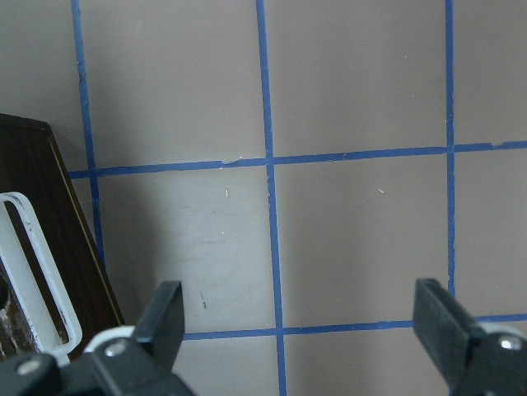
the white handle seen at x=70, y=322 left/right of gripper = left
camera depth of the white handle = 36 centimetres
